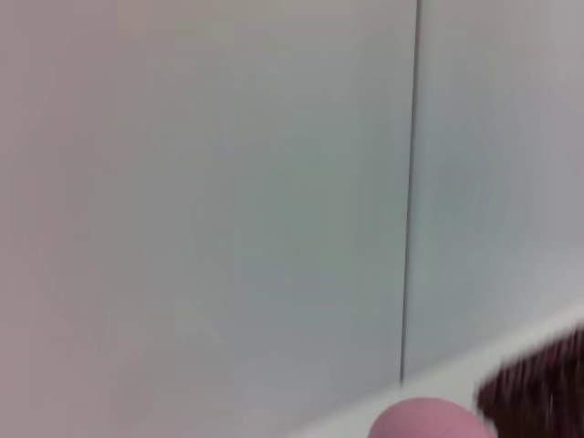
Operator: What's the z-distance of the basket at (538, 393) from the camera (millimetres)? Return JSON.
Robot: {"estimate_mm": 298}
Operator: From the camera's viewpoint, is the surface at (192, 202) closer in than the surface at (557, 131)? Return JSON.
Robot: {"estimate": true}
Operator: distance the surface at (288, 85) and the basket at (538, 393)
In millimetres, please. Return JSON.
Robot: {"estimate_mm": 232}
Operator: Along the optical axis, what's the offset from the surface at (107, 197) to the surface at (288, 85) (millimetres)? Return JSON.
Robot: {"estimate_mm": 61}
